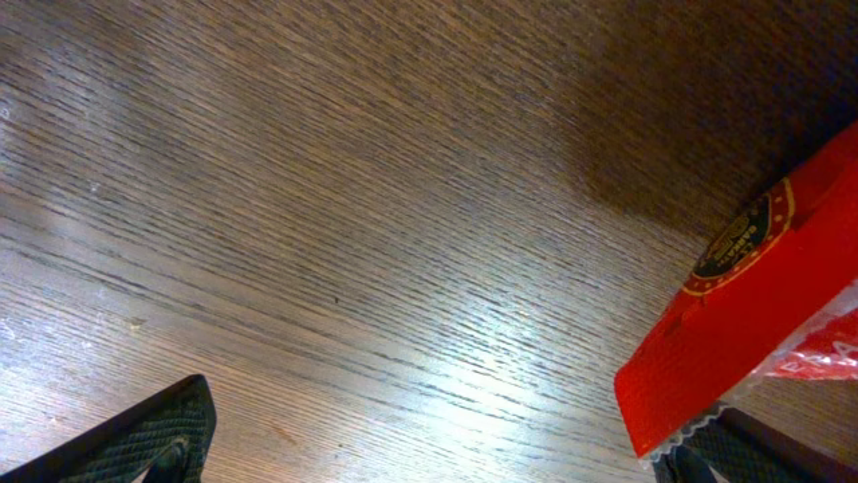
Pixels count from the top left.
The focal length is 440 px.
From the wrist camera view, how far is the red snack bag at [758, 319] from the fingertips (cm)? 6.4 centimeters
